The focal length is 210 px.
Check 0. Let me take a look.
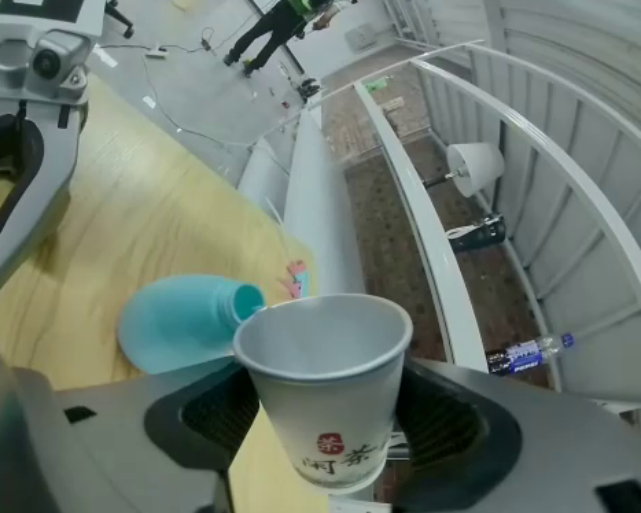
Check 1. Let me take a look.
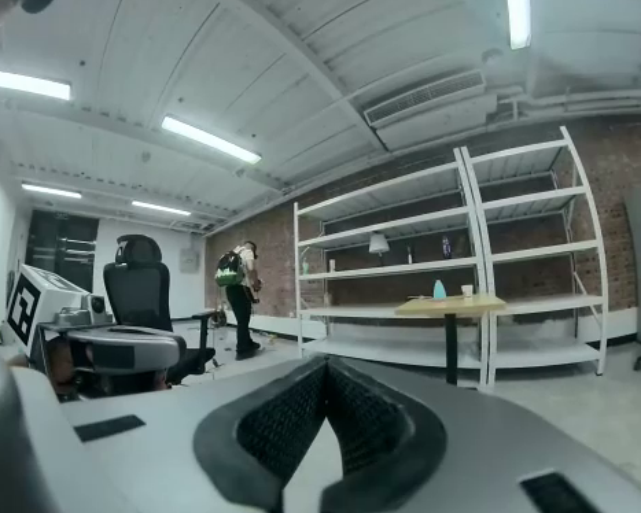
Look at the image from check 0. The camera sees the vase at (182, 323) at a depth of 4 inches.
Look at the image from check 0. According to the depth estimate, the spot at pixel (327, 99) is 49 inches from the camera.
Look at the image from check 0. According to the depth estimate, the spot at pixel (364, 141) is 73 inches from the camera.
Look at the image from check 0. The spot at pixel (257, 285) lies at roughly 12 inches from the camera.
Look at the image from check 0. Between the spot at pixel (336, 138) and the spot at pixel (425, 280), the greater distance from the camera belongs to the spot at pixel (336, 138).
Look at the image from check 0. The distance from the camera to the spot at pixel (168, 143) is 9 inches.
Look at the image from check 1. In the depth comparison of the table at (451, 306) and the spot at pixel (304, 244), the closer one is the table at (451, 306).
